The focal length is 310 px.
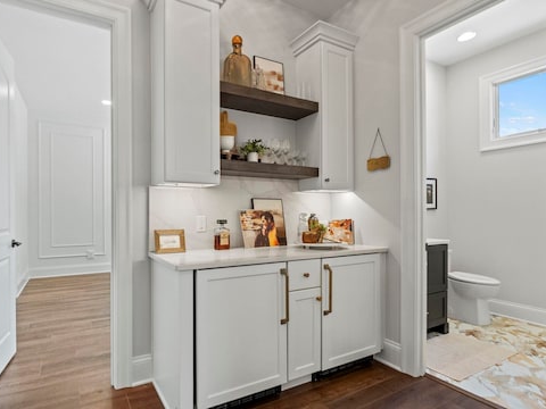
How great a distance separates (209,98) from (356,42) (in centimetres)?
146

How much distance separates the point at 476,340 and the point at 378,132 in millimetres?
2006

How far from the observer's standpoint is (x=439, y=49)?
144 inches

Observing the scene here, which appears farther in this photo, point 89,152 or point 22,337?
point 89,152

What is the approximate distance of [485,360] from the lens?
2.48m

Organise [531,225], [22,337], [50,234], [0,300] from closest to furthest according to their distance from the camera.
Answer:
[0,300]
[22,337]
[531,225]
[50,234]

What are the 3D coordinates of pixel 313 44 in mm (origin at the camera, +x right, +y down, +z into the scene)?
(310, -1292, 2536)

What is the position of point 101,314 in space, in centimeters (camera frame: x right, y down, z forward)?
(-187, 119, 313)

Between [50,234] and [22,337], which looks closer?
[22,337]

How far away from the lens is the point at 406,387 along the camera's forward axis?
81.8 inches

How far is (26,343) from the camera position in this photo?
7.71 ft

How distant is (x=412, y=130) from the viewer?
2.27 m

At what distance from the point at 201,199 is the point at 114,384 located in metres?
1.34

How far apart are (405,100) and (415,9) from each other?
0.62 meters

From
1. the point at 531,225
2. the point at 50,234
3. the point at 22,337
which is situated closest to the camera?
the point at 22,337

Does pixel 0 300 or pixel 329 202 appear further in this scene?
pixel 329 202

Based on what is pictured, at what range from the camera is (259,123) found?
256cm

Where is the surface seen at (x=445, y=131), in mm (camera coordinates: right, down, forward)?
(2089, -905, 4063)

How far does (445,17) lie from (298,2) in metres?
1.21

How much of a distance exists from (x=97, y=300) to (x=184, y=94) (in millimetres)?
3038

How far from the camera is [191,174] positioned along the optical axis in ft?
6.14

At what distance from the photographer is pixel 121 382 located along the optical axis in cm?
185

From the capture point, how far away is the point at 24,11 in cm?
236
